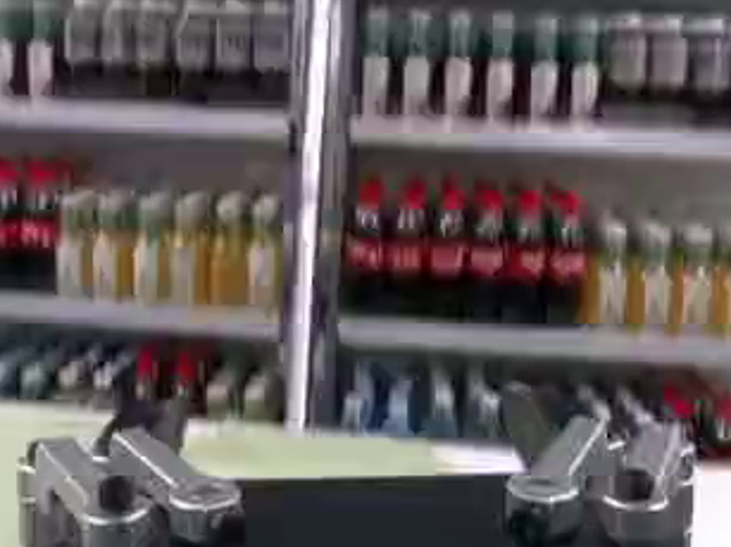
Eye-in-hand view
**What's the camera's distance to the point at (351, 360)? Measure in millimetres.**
1628

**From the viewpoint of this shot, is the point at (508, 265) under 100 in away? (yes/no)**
Yes.

